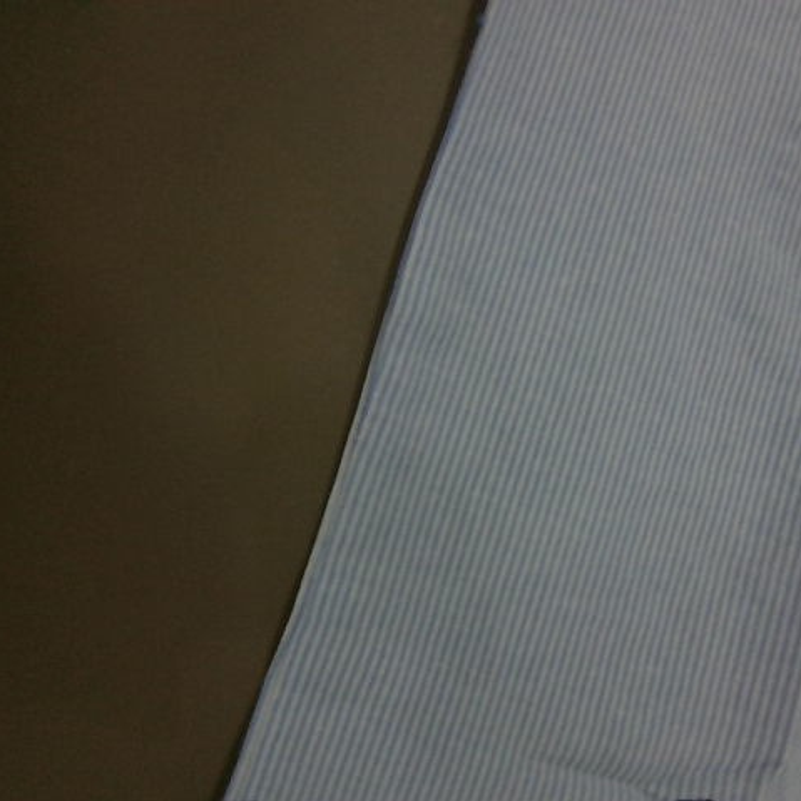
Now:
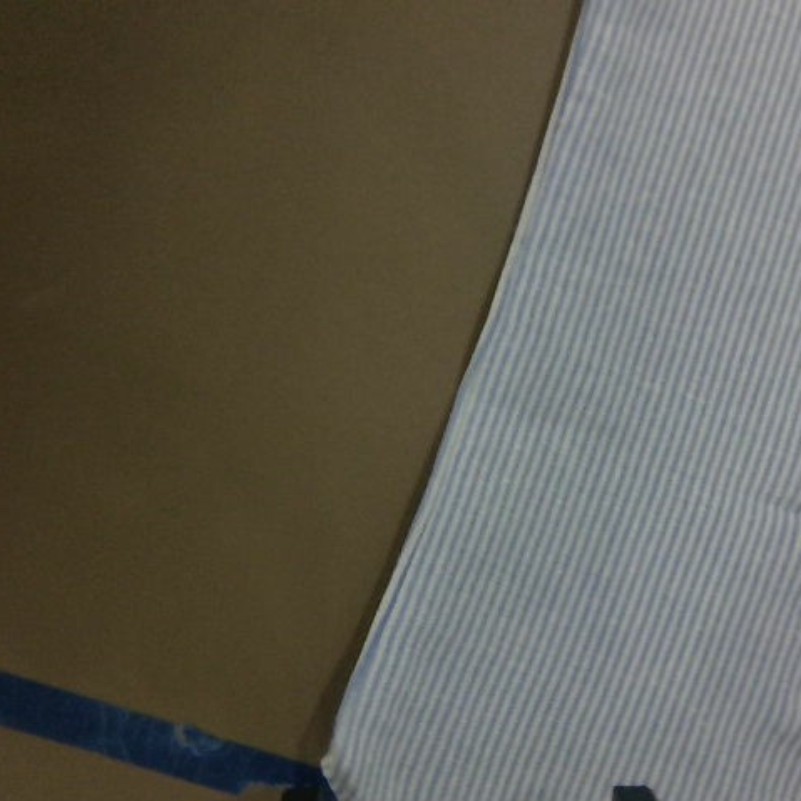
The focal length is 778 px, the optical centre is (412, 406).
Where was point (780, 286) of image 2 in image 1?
[555, 572]
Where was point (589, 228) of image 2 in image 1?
[391, 528]
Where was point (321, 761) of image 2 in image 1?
out of view
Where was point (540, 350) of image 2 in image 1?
[346, 639]
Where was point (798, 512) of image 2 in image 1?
[569, 767]
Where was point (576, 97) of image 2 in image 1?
[382, 414]
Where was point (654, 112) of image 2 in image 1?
[450, 424]
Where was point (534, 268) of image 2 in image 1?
[342, 566]
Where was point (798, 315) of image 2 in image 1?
[570, 596]
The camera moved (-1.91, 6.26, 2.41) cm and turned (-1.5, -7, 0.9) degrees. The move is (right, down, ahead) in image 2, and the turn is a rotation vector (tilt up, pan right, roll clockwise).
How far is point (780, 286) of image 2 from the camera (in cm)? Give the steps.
Match in image 1: (555, 572)
Lens distortion: small
Corrected for the turn = (555, 572) rotated by (1.5, 7, -0.9) degrees = (658, 552)
Shift in y = 552 - 286 = 266 px
Pixels from centre = 552 - 406 = 146 px
Depth = (focal length · move down - pixels from centre · move ahead) / shift = (778 · 6.26 - 146 · 2.41) / 266 = (4870.28 - 351.86) / 266 = 4518.42 / 266 = 17.0 cm
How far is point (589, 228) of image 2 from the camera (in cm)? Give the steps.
Match in image 1: (391, 528)
Lens distortion: small
Corrected for the turn = (391, 528) rotated by (1.5, 7, -0.9) degrees = (488, 507)
Shift in y = 507 - 228 = 279 px
Pixels from centre = 507 - 406 = 101 px
Depth = (focal length · move down - pixels from centre · move ahead) / shift = (778 · 6.26 - 101 · 2.41) / 279 = (4870.28 - 243.41) / 279 = 4626.87 / 279 = 16.6 cm
